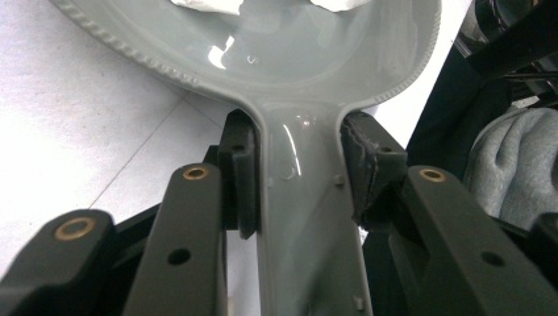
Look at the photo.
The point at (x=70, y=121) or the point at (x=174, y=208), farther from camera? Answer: The point at (x=70, y=121).
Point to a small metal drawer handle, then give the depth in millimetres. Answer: No small metal drawer handle in view.
